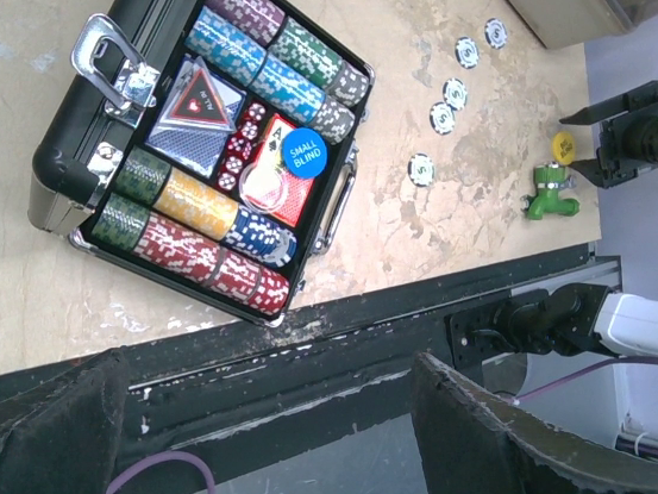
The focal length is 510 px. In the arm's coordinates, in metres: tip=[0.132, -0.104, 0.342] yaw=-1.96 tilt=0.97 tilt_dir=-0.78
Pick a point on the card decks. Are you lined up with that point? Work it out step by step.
Card decks: at (195, 99)
Going straight down, the gripper lands at: (97, 310)
Error right in the image ~ 0.071 m
Error up in the image ~ 0.185 m
Image right, in the arm's axes = (cos(yaw), sin(yaw)) = (cos(-1.96), sin(-1.96)) = (-0.379, -0.925)
Image up, in the arm's axes = (-sin(yaw), cos(yaw)) = (0.925, -0.379)
Move = error right * image right + error up * image up = 0.071 * (-0.379, -0.925) + 0.185 * (0.925, -0.379) = (0.144, -0.136) m
Goal = tip + move = (0.132, -0.104) + (0.144, -0.136) = (0.276, -0.240) m
Distance to move = sqrt(0.144**2 + (-0.136)**2) = 0.198 m
Lined up (within 0.02 m)? 0.198 >= 0.02, so no
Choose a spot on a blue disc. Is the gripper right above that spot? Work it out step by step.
Blue disc: at (305, 151)
Going straight down, the gripper lands at: (97, 310)
Error right in the image ~ 0.185 m
Error up in the image ~ 0.155 m
Image right, in the arm's axes = (cos(yaw), sin(yaw)) = (cos(-1.96), sin(-1.96)) = (-0.379, -0.925)
Image up, in the arm's axes = (-sin(yaw), cos(yaw)) = (0.925, -0.379)
Move = error right * image right + error up * image up = 0.185 * (-0.379, -0.925) + 0.155 * (0.925, -0.379) = (0.073, -0.230) m
Goal = tip + move = (0.132, -0.104) + (0.073, -0.230) = (0.205, -0.334) m
Distance to move = sqrt(0.073**2 + (-0.230)**2) = 0.241 m
Lined up (within 0.02 m)? 0.241 >= 0.02, so no
